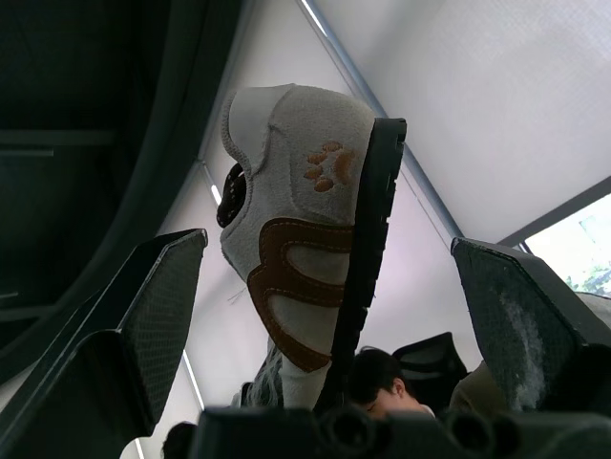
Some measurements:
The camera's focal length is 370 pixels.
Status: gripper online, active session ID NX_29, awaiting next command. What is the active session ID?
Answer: The active session ID is NX_29.
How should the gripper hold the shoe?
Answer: Gently but firmly, without crushing the upper.
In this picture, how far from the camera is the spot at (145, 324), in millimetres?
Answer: 70
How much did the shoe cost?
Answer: Can't tell from the photo.
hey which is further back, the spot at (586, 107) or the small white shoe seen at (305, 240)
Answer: spot at (586, 107)
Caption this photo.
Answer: A gray and brown shoe with a paw print is held up between two black gripper fingers, with people in the background.
